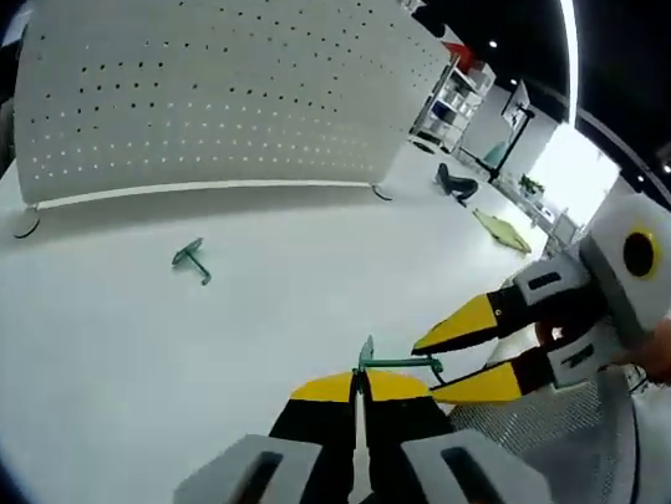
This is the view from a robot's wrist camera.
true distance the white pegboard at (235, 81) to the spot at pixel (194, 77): 5.7 centimeters
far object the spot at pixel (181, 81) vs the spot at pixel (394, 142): The spot at pixel (394, 142)
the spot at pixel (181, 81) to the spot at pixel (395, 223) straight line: 44.1 centimeters
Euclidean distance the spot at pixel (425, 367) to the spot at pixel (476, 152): 537.5 centimeters
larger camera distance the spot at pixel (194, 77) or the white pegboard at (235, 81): The white pegboard at (235, 81)
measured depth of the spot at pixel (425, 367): 26.4 centimeters
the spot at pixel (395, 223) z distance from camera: 50.7 centimeters
